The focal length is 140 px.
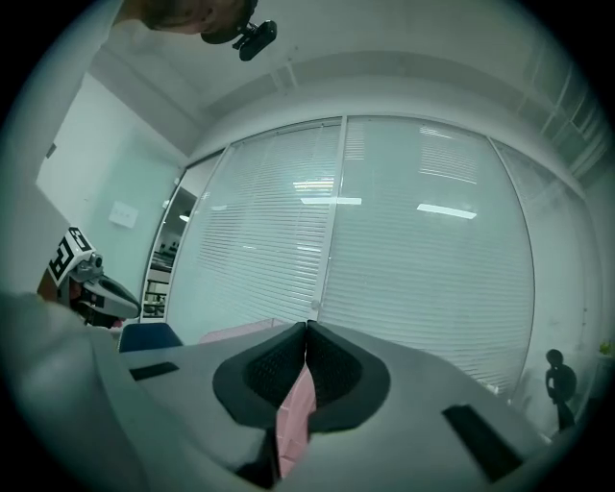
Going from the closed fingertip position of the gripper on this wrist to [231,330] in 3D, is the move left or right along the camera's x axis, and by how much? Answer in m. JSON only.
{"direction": "left", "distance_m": 0.365}

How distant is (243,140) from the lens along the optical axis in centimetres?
110.6

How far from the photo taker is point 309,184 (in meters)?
0.729

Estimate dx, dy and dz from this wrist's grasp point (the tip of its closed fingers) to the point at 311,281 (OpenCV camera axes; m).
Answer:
(0.020, 0.090, 0.467)

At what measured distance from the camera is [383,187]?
1.961 ft

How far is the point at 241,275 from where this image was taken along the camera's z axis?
672 mm

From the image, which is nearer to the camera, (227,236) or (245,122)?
(227,236)

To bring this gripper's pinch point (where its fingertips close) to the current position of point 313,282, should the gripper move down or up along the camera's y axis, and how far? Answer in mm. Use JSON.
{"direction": "down", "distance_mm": 93}

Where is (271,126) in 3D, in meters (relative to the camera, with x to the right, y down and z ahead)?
(-0.321, -1.035, 1.031)

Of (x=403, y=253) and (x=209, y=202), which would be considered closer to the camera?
(x=403, y=253)

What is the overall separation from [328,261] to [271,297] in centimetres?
28.8

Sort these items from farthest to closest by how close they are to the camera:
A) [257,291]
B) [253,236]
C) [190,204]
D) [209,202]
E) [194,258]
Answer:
[190,204], [209,202], [194,258], [253,236], [257,291]

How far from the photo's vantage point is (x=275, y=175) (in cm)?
83.0

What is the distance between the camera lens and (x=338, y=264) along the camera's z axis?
0.557 metres

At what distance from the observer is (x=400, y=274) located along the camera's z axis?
18.82 inches

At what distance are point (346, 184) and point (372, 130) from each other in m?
0.493

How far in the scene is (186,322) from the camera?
0.664 metres

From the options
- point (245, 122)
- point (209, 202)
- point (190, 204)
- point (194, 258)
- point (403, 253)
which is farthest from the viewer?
point (190, 204)

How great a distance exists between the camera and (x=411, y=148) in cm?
61.7

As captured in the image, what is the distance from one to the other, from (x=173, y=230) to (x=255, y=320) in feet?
6.448

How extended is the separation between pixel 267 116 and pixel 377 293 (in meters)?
1.733

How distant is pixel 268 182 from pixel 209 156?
1149 millimetres

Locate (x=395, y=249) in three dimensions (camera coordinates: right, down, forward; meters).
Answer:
(0.334, 0.015, 0.510)

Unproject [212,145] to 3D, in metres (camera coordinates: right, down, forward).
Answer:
(-1.121, -1.174, 1.321)

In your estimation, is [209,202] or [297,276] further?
[209,202]

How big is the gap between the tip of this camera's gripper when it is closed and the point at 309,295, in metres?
0.474

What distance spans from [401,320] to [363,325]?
136 mm
